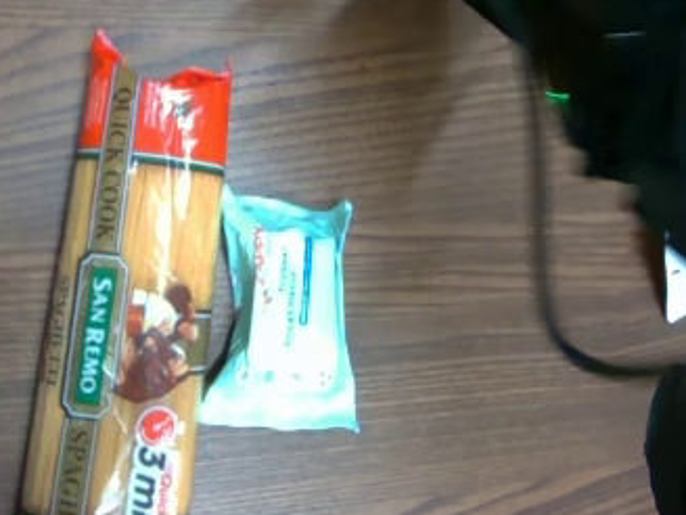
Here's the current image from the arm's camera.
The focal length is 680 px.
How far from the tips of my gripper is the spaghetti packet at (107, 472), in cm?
around 27.0 cm
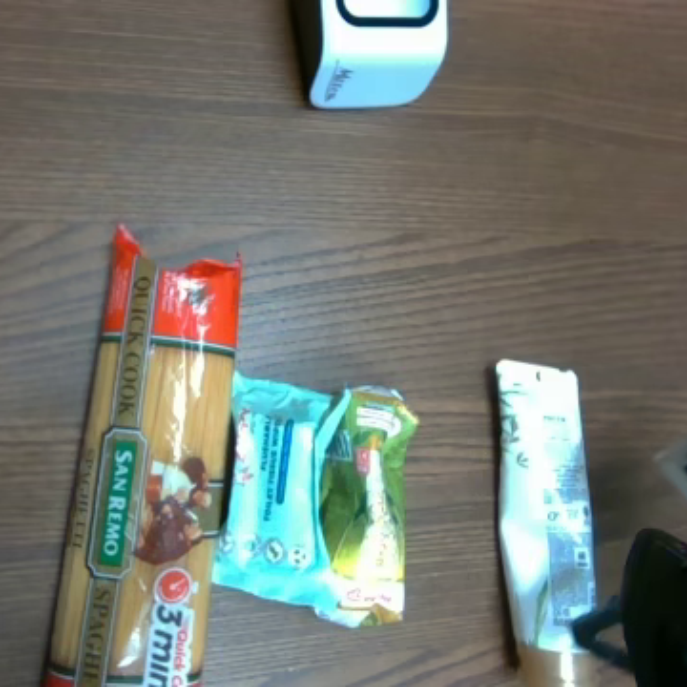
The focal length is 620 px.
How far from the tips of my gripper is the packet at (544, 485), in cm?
around 37.4 cm
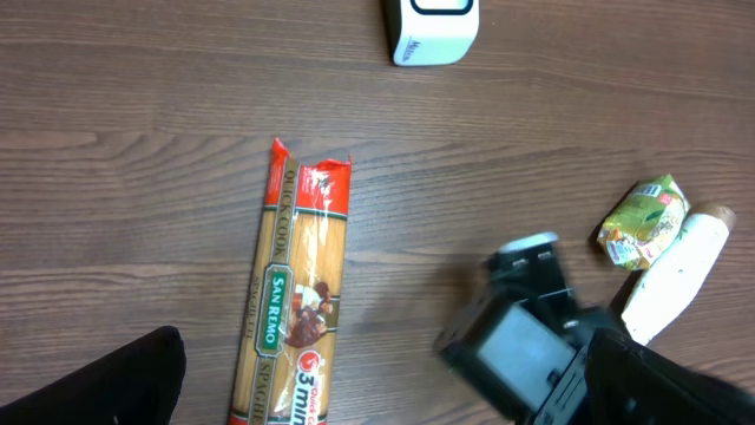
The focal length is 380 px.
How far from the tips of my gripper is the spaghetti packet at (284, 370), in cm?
around 26.6 cm
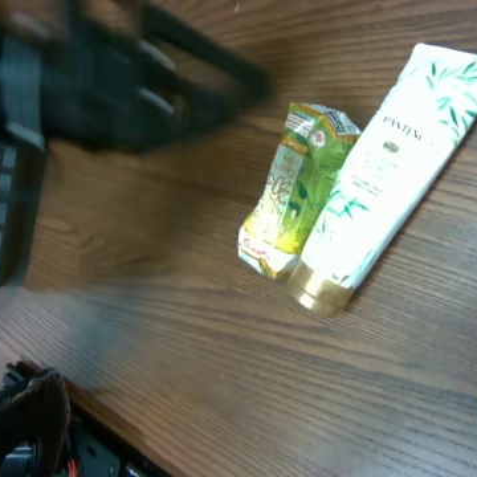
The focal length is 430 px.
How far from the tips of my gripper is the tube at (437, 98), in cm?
around 26.5 cm
